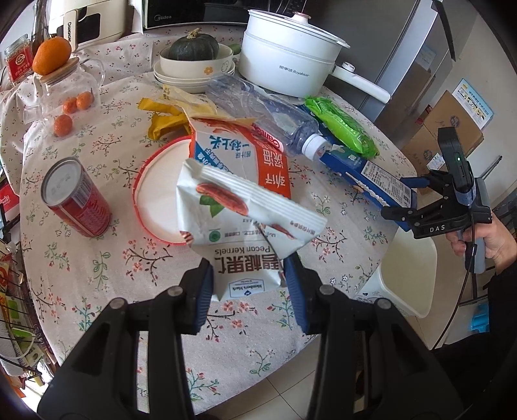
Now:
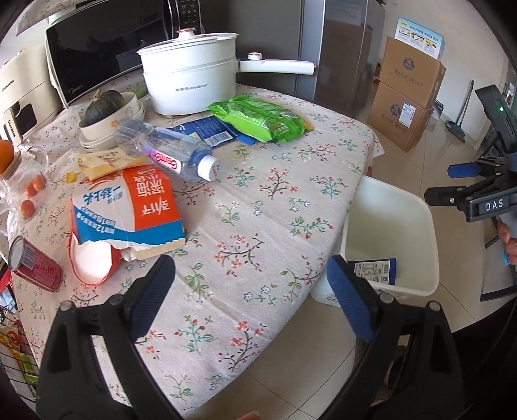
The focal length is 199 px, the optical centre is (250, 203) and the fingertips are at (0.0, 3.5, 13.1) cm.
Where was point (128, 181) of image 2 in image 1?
[253, 142]
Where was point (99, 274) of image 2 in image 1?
[177, 232]
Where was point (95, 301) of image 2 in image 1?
[165, 263]
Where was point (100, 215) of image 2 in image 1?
[226, 165]
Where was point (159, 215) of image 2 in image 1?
[278, 188]
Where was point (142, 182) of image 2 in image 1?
[267, 150]
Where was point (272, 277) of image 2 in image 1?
[350, 269]
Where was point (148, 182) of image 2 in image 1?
[272, 153]
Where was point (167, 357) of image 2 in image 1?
[255, 332]
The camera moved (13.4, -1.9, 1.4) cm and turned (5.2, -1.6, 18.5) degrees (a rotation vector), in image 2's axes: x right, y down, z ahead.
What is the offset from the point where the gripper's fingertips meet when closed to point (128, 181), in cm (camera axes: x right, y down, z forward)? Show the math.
In image 1: (253, 142)
Lens distortion: too large to triangulate
Depth by eye: about 19.9 cm
Right of the camera: about -14.2 cm
Down from the camera: about -2.5 cm
From the fingertips = (right, down, depth) - fingertips = (-14.2, -2.5, 19.9) - (0.0, 3.5, 13.1) = (-14.2, -6.0, 6.8) cm
Would closing now pinch that exact spot? no
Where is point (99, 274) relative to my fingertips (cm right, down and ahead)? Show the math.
In image 1: (177, 232)
Lens distortion: too large to triangulate
Depth by eye: about 17.3 cm
Right of the camera: about -17.7 cm
Down from the camera: about 8.4 cm
From the fingertips = (right, down, depth) - fingertips = (-17.7, 8.4, 17.3) - (0.0, 3.5, 13.1) = (-17.7, 4.9, 4.2) cm
Would closing now pinch that exact spot? no
